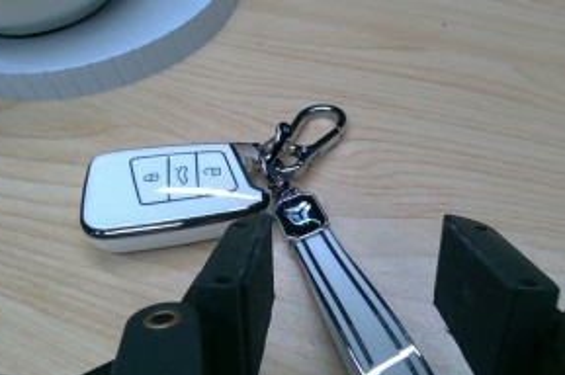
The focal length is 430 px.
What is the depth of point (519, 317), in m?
0.072
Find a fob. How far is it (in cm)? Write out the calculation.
Pixel: (169, 194)
Endpoints: (82, 206), (251, 185)
Apparent size = sqrt((251 - 82)^2 + (206 - 185)^2) = 170 px
Actual size ≈ 5.8 cm
Distance from the camera = focal length * actual size / apparent size = 430 * 5.8 / 170 = 14.7 cm
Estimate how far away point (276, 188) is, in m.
0.154
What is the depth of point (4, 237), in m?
0.161
